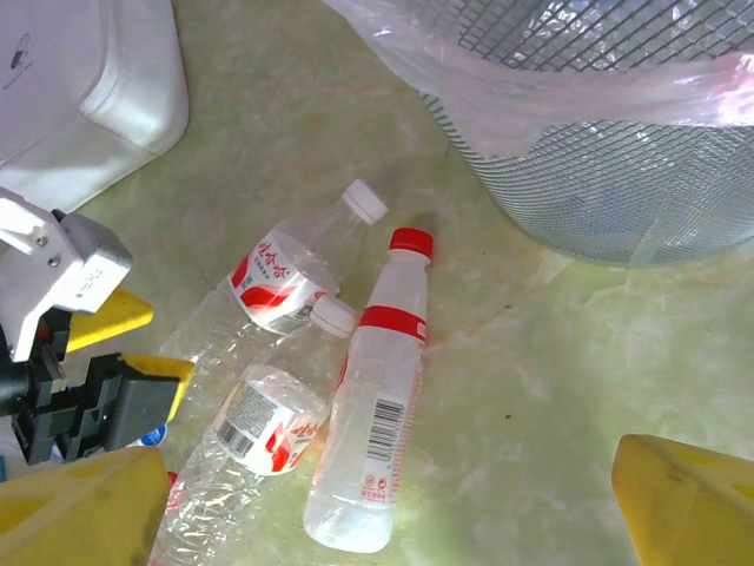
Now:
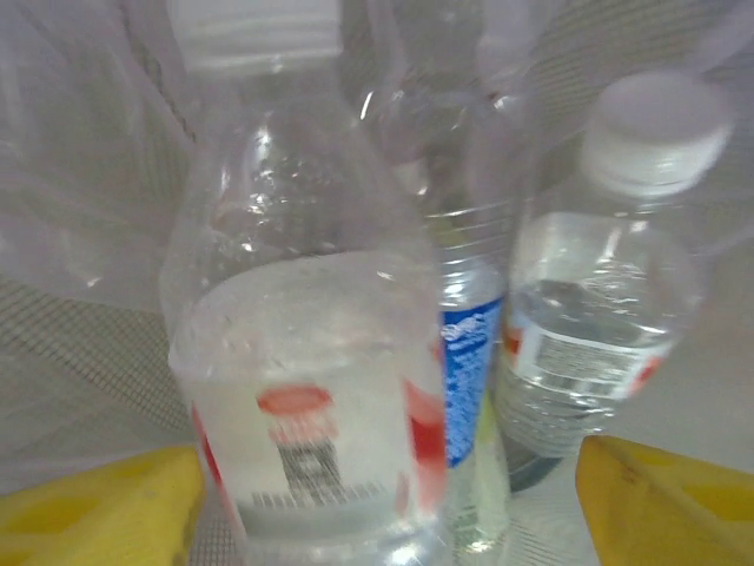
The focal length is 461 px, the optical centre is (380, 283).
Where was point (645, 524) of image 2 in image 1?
on the gripper
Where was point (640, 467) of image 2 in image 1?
on the gripper
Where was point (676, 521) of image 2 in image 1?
on the gripper
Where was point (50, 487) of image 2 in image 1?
on the gripper
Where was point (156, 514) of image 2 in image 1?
on the gripper
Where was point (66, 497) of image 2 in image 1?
on the gripper
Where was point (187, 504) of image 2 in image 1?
on the gripper
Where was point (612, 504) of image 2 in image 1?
on the gripper
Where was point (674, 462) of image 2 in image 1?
on the gripper
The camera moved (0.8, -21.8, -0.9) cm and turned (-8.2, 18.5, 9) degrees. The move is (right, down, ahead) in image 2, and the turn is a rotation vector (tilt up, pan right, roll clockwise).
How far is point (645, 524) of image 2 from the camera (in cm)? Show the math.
Match in image 1: it moves with the camera, so can't triangulate
Estimated depth ≈ 7.0 cm
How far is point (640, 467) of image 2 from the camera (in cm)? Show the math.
Match in image 1: it moves with the camera, so can't triangulate
Estimated depth ≈ 7.4 cm
